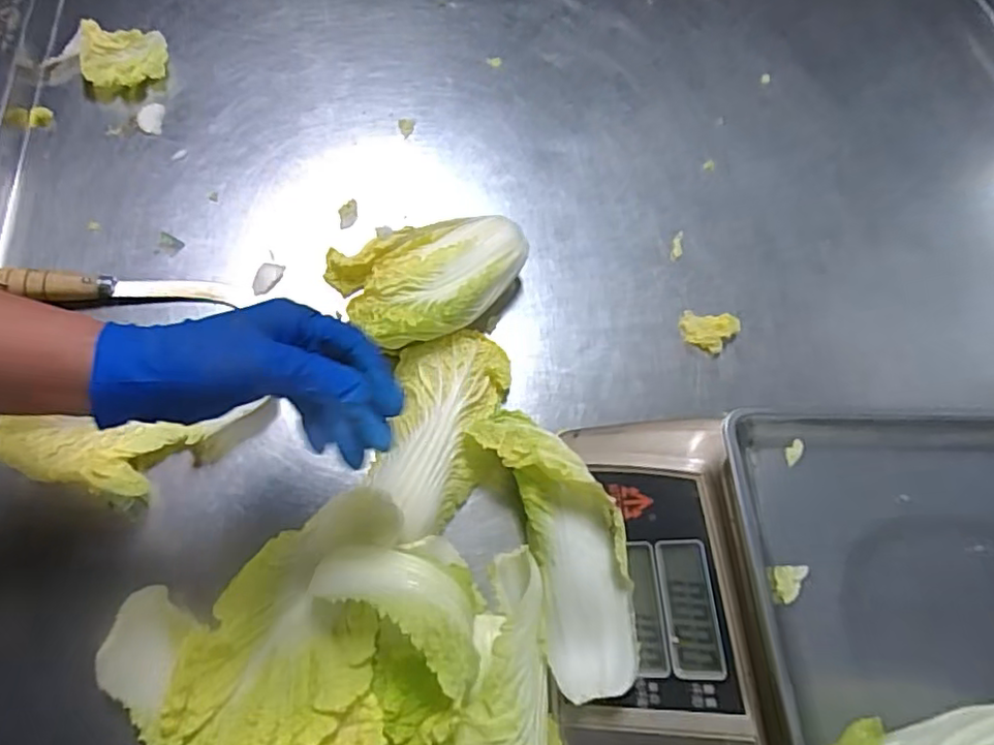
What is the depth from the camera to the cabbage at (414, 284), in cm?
52.7
